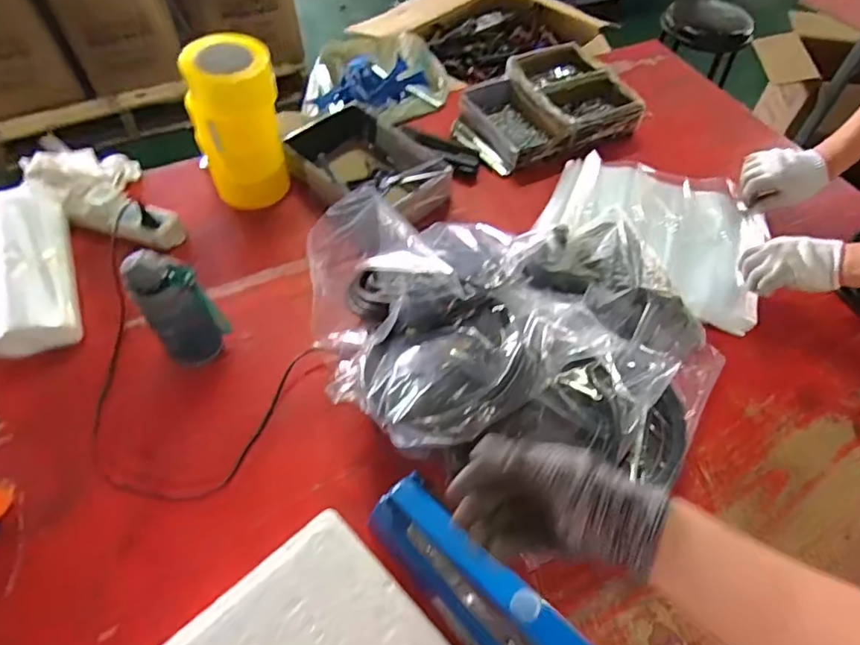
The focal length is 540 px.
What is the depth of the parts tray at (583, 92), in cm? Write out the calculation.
Opposite edges: (535, 50), (616, 138)
Physical size: about 24.5 cm
Size in pixels = sqrt((616 - 535)^2 + (138 - 50)^2) = 120 px
Depth = focal length * physical size / size in pixels = 540 * 24.5 / 120 = 110.2 cm
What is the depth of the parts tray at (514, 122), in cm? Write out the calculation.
Opposite edges: (468, 87), (540, 163)
Physical size: about 20.4 cm
Size in pixels = sqrt((540 - 468)^2 + (163 - 87)^2) = 105 px
Depth = focal length * physical size / size in pixels = 540 * 20.4 / 105 = 104.9 cm
